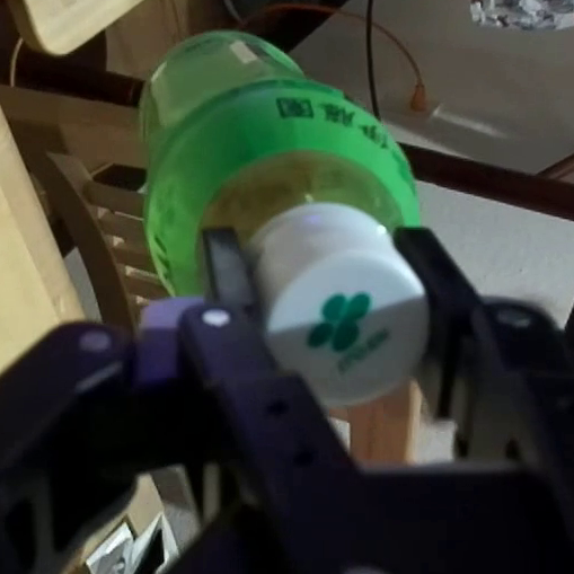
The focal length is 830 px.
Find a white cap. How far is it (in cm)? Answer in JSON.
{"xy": [340, 287], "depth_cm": 14.2}
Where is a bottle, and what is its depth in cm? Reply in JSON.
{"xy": [274, 162], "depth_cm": 17.6}
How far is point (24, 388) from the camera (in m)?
0.108
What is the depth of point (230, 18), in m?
1.728
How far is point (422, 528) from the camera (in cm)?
8.7
